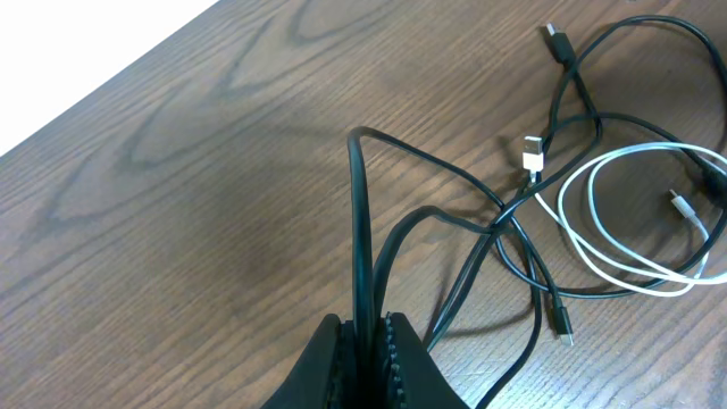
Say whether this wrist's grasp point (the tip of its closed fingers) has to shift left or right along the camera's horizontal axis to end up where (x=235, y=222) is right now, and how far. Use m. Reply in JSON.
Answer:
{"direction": "left", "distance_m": 0.110}

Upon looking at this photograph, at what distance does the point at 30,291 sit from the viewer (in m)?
0.307

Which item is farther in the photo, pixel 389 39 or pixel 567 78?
pixel 389 39

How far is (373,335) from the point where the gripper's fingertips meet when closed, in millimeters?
13

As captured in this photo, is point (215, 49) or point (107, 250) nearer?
point (107, 250)

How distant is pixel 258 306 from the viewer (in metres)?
0.288

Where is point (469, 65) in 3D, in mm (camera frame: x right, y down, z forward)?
(97, -131, 345)

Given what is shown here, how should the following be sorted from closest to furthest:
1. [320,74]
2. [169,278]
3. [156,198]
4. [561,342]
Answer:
[561,342]
[169,278]
[156,198]
[320,74]

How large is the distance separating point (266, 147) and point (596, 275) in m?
0.290

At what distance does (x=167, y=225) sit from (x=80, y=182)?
0.103 meters

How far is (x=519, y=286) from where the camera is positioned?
27.7cm

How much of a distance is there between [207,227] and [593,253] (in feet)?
1.021

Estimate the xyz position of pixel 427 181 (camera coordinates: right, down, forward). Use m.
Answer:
(0.052, -0.020, 0.311)

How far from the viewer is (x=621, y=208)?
11.41 inches

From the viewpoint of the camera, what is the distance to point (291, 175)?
323 millimetres

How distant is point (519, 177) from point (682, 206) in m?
0.121

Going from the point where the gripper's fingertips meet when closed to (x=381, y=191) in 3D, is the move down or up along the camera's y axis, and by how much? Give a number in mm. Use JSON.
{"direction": "up", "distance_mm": 45}

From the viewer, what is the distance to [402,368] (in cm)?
6.6

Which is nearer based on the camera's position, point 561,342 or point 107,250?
point 561,342

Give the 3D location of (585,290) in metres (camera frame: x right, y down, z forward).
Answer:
(0.163, 0.063, 0.272)

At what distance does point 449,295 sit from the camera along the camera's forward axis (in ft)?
0.916

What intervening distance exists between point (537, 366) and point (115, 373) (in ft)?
1.033

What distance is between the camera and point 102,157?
0.345 m

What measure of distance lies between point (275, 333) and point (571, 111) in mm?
310

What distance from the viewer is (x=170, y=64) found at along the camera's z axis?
0.375 meters

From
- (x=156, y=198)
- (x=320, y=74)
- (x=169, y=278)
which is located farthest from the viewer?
(x=320, y=74)

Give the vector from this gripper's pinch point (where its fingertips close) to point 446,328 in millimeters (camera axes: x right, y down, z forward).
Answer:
(60, 58, 176)
